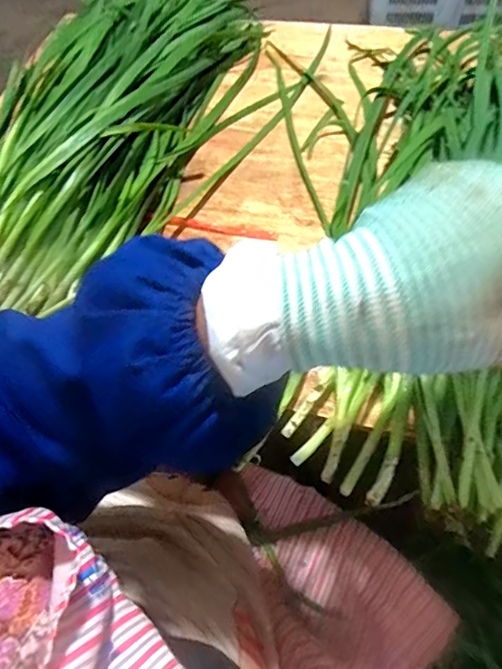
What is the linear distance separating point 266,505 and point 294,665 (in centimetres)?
12.7

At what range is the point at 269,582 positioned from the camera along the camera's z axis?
402 mm

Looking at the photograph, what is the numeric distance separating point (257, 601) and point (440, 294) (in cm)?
30.8

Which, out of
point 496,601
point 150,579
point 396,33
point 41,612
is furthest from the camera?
point 496,601

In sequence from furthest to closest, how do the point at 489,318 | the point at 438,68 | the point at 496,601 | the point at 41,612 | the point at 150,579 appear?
the point at 496,601
the point at 438,68
the point at 150,579
the point at 41,612
the point at 489,318

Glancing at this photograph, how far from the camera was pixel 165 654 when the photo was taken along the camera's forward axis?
0.238m

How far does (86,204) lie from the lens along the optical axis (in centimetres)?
37.9

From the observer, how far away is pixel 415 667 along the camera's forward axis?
0.400m

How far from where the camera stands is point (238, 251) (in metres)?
0.206

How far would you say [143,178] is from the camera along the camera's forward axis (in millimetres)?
409

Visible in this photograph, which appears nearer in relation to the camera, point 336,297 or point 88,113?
point 336,297

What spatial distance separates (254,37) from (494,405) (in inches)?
18.66

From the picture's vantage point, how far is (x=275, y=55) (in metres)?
0.512

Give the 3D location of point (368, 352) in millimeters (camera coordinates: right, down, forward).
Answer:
(43, 6, 174)

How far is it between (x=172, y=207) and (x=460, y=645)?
77.7 centimetres

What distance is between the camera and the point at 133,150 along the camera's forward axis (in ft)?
1.336

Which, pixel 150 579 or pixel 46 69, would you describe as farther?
pixel 46 69

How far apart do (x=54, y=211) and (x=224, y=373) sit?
0.252 m

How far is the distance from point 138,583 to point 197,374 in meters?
0.196

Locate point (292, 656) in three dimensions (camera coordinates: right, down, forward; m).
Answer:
(0.031, 0.238, 0.367)

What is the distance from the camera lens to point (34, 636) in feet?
0.668

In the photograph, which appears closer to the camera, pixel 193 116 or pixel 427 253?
pixel 427 253

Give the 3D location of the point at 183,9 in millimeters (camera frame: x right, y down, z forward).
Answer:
(-73, -351, 501)
